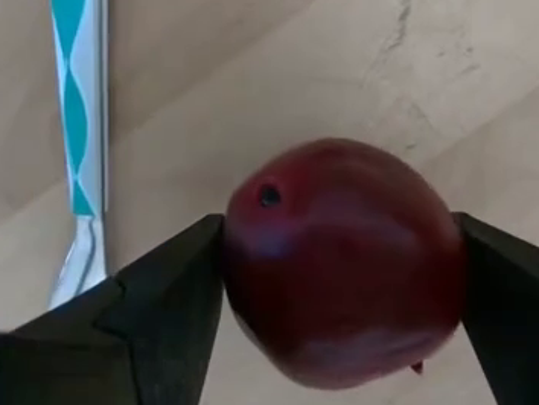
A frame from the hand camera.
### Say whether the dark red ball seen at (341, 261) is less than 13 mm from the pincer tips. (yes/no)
no

